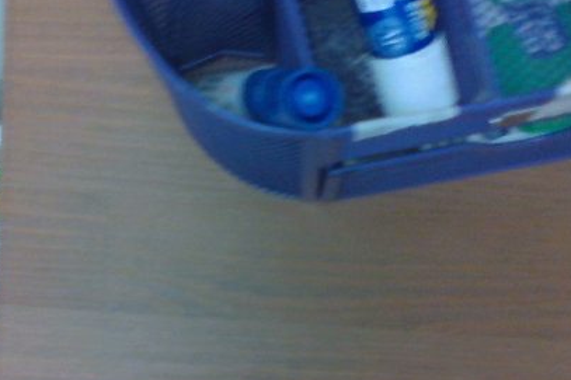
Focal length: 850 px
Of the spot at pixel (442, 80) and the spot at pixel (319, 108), the spot at pixel (442, 80) is higher.
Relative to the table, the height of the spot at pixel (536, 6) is 3.0 centimetres.
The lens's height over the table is 31.5 centimetres.
